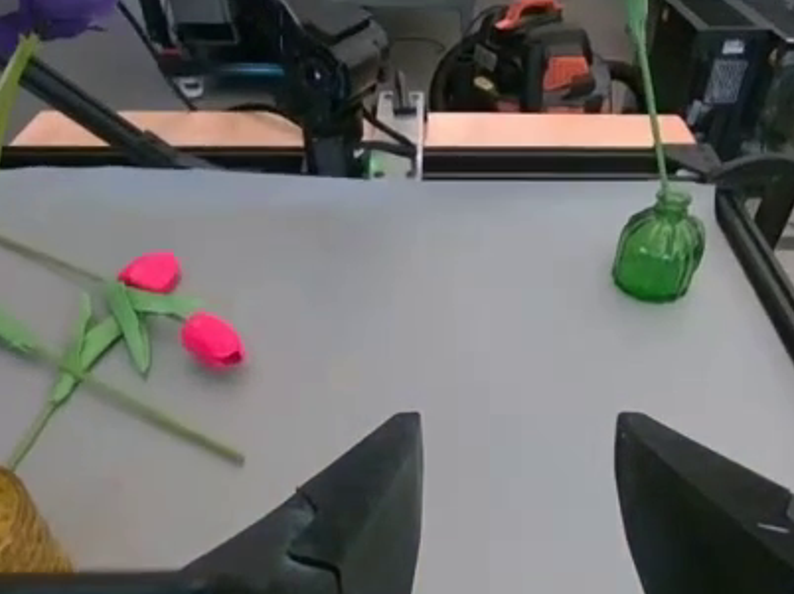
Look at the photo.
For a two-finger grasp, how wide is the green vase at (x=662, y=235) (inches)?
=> 2.5 inches
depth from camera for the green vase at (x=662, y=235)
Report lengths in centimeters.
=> 48.9 centimeters
